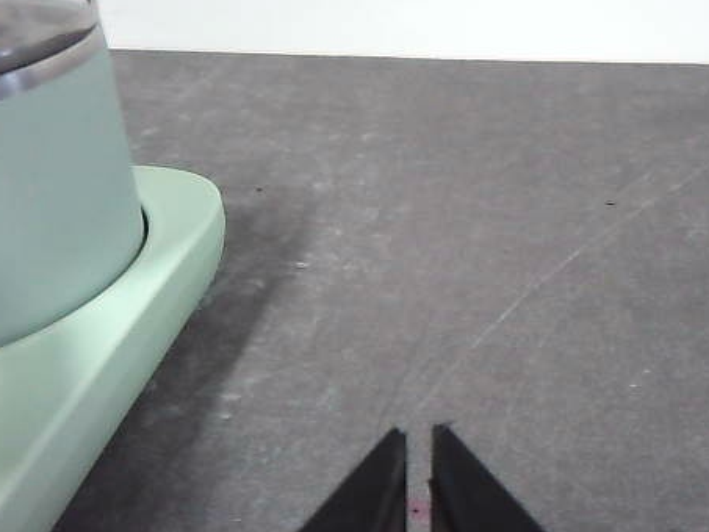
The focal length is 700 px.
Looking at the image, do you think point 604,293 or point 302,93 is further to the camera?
point 302,93

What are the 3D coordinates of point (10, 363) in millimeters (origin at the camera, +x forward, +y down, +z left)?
(243, 32, 112)

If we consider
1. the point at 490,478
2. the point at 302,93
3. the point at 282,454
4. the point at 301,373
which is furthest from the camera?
the point at 302,93

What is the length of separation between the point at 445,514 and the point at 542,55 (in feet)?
2.087

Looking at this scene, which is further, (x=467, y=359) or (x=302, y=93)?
(x=302, y=93)

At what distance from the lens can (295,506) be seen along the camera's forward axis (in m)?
0.256

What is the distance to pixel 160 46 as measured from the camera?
0.735m

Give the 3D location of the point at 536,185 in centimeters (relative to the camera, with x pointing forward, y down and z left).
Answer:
(45.8, -5.3, -12.0)

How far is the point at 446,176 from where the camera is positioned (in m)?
0.475

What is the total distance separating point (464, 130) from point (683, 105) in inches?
7.44

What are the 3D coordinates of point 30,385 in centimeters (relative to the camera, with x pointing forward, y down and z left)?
(23.4, 3.8, 10.2)

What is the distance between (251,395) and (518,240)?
0.183 metres

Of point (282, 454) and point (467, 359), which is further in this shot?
point (467, 359)

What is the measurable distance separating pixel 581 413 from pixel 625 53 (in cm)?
47.5

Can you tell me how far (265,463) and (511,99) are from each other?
16.52 inches

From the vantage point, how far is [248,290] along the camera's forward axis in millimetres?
372

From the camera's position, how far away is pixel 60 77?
9.48 inches

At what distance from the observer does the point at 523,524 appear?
85mm

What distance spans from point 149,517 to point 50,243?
0.101m

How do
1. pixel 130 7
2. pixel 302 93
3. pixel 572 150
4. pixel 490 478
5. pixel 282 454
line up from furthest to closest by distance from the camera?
pixel 130 7 > pixel 302 93 > pixel 572 150 > pixel 282 454 > pixel 490 478

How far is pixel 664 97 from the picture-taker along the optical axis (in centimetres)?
58.3

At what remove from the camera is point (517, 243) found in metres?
0.399

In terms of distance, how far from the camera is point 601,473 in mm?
258
